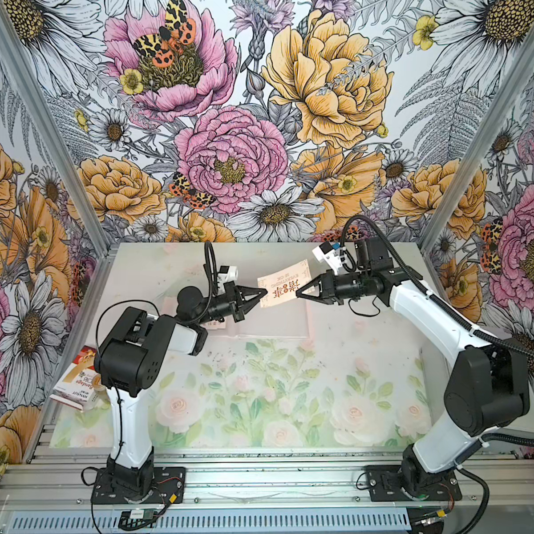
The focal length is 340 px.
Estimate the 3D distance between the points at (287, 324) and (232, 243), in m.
0.41
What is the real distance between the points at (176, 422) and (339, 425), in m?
0.41
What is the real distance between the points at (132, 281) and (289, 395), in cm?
63.1
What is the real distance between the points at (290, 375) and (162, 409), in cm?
34.7
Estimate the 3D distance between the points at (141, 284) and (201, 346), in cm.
43.0
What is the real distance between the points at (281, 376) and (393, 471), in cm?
33.4
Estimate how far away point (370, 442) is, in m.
0.82
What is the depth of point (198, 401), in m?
0.88
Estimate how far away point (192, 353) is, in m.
0.78
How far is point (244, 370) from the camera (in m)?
0.94
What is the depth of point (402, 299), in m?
0.61
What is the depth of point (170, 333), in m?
0.59
